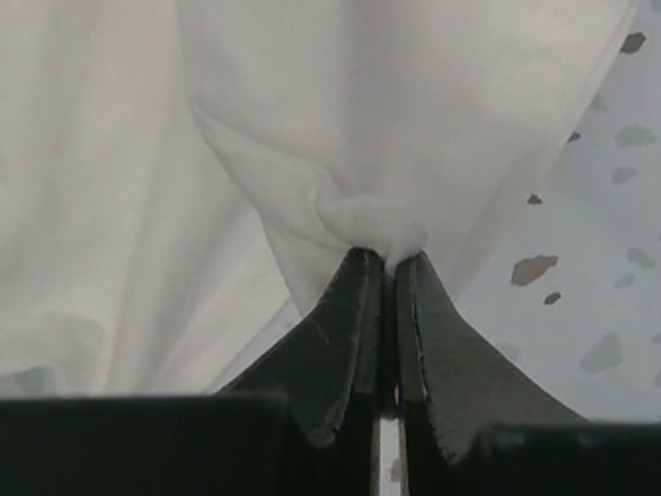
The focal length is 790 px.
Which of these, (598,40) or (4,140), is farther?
(4,140)

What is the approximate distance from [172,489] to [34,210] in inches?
11.48

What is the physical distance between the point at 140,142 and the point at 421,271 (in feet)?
0.610

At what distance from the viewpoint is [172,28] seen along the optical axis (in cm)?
26.7

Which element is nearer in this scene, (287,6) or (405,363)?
(405,363)

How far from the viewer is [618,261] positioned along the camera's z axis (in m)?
0.315

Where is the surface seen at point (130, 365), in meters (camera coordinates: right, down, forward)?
(-0.083, 0.049, 0.343)

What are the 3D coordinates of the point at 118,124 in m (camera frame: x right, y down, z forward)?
(-0.076, -0.045, 0.286)

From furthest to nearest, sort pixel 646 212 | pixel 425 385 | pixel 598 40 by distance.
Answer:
pixel 646 212
pixel 598 40
pixel 425 385

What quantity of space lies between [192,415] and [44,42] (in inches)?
10.37

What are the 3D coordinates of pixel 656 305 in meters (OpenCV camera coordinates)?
(0.139, 0.025, 0.326)

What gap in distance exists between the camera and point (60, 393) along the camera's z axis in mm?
352

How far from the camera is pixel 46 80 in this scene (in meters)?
0.277

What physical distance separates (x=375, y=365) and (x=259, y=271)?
226mm

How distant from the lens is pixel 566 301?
1.067 feet

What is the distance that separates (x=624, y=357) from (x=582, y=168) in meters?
0.098

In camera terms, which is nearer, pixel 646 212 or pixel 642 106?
pixel 642 106

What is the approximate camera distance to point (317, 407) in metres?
0.079

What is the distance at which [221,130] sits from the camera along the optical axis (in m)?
0.174

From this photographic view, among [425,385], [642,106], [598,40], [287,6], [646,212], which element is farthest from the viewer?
[646,212]

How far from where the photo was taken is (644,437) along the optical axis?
0.033 m

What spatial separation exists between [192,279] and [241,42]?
0.163 meters

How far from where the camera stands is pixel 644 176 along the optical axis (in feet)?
0.965
